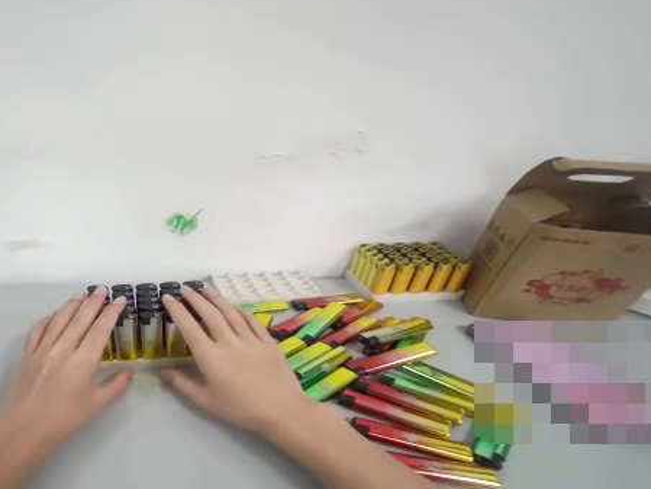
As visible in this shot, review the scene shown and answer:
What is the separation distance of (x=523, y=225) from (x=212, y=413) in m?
0.39

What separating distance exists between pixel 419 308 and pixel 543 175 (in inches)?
8.39

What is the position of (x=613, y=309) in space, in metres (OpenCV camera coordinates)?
(0.273, 0.092, 0.616)

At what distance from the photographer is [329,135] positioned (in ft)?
1.74

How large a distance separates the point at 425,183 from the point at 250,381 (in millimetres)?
380

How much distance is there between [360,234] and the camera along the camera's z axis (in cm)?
62.9

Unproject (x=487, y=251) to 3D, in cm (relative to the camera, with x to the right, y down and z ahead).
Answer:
(16.3, 1.3, 61.4)

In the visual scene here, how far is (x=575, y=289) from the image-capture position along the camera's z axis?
0.59 meters

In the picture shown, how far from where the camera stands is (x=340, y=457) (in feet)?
0.99

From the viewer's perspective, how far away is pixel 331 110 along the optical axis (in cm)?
51.1

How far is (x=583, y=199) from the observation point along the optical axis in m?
0.61

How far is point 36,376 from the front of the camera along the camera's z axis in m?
0.28

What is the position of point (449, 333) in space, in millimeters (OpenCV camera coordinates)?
(117, 124, 556)

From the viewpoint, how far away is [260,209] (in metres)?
0.56

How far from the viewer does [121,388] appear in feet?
1.15
